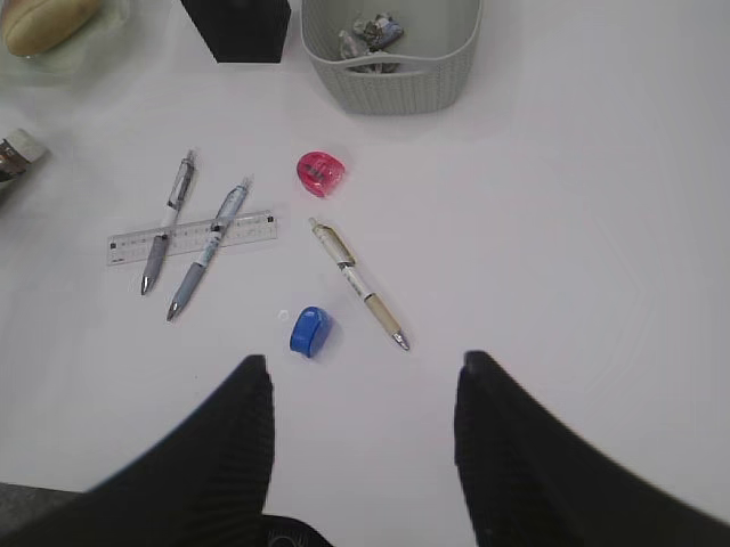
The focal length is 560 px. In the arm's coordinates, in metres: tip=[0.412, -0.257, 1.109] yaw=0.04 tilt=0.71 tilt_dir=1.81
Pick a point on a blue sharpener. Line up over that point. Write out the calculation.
Blue sharpener: pixel (313, 325)
Spot straight below the gripper: (425, 396)
Offset right in the image ≈ -0.085 m
Offset up in the image ≈ 0.055 m
Image right, in the arm's axes = (cos(yaw), sin(yaw)) = (cos(0.04), sin(0.04)) = (0.999, 0.040)
Image up, in the arm's axes = (-sin(yaw), cos(yaw)) = (-0.040, 0.999)
Move = offset right × image right + offset up × image up = -0.085 × (0.999, 0.040) + 0.055 × (-0.040, 0.999) = (-0.087, 0.052) m
New position = tip + move = (0.412, -0.257) + (-0.087, 0.052) = (0.325, -0.205) m
Length of the move = √((-0.087)² + 0.052²) = 0.101 m
Already lined up (within 0.02 m)? 0.101 ≥ 0.02, so no
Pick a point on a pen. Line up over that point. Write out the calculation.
Pen: pixel (325, 234)
Spot straight below the gripper: (425, 396)
Offset right in the image ≈ -0.082 m
Offset up in the image ≈ 0.141 m
Image right, in the arm's axes = (cos(yaw), sin(yaw)) = (cos(0.04), sin(0.04)) = (0.999, 0.040)
Image up, in the arm's axes = (-sin(yaw), cos(yaw)) = (-0.040, 0.999)
Move = offset right × image right + offset up × image up = -0.082 × (0.999, 0.040) + 0.141 × (-0.040, 0.999) = (-0.088, 0.138) m
New position = tip + move = (0.412, -0.257) + (-0.088, 0.138) = (0.324, -0.119) m
Length of the move = √((-0.088)² + 0.138²) = 0.164 m
Already lined up (within 0.02 m)? 0.164 ≥ 0.02, so no
